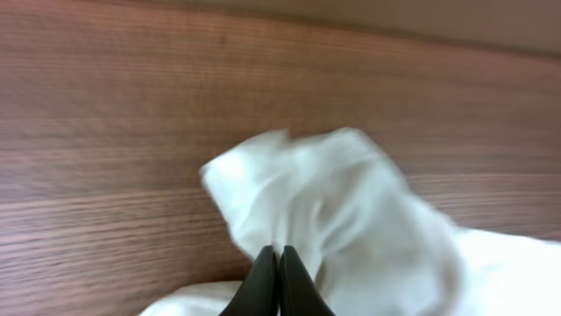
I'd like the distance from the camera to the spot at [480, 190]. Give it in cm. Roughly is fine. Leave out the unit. 19
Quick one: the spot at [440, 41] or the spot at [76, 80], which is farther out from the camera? spot at [440, 41]
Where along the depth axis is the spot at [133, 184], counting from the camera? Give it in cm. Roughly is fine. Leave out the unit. 13
